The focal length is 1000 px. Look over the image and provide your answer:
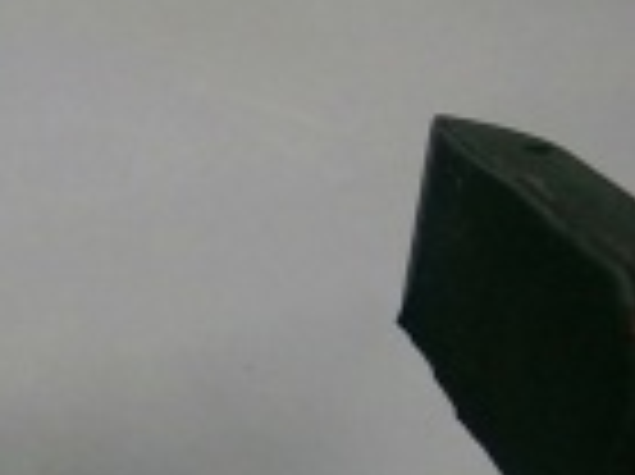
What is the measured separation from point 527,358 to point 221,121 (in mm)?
109

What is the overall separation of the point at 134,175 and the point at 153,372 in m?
0.042

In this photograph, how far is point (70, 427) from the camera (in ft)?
0.452

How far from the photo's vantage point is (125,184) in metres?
0.174

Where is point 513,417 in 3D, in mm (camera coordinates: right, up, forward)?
(17, -17, 99)

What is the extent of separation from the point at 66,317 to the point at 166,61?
0.070 meters

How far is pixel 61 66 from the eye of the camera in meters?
0.191

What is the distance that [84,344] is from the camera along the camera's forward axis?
0.148 metres

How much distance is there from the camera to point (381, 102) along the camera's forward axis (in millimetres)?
211

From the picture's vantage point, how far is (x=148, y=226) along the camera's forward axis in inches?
6.65

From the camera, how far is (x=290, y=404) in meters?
0.153

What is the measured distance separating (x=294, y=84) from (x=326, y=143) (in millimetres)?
18

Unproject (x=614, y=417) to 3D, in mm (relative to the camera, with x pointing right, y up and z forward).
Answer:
(23, -14, 86)

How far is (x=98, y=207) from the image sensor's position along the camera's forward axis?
16.8 centimetres

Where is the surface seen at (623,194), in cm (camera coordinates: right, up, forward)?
(2.7, 0.4, 9.9)

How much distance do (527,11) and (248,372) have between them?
134 millimetres

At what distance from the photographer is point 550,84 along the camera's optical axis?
232mm

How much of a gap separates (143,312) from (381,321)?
40 mm
